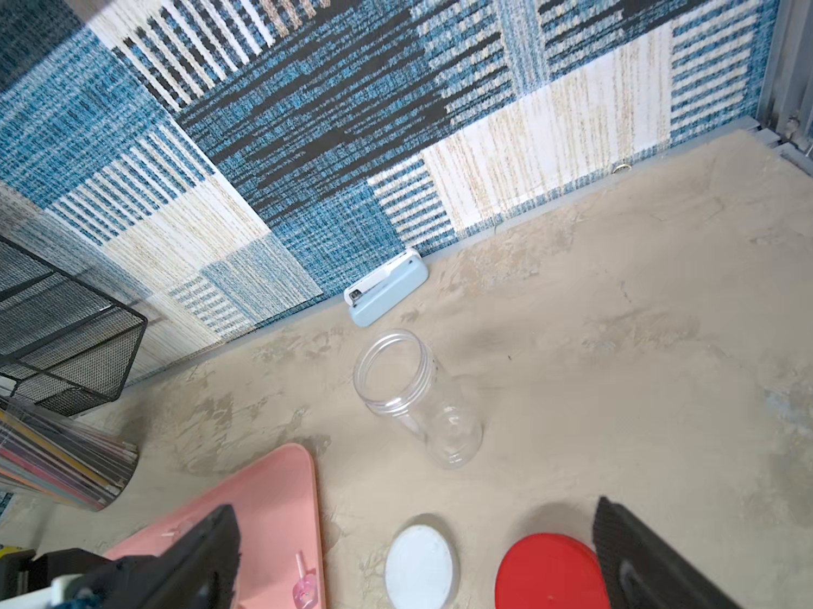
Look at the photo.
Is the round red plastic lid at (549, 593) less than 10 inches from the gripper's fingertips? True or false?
true

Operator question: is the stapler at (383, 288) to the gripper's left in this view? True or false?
true

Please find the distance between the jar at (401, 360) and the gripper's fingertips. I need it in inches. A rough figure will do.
6 inches

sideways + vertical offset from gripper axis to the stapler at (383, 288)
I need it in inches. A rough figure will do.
left by 2 inches and down by 3 inches

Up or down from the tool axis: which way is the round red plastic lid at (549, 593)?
down

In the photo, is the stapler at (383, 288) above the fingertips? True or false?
true

